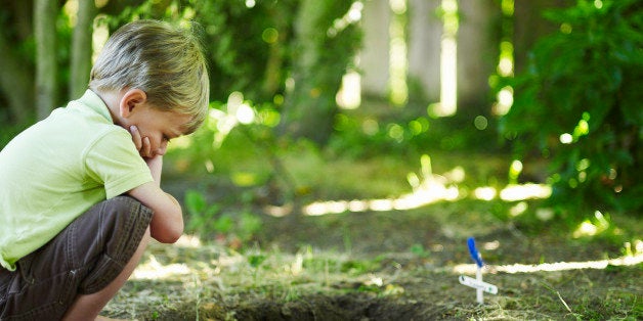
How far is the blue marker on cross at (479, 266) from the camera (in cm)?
244.1
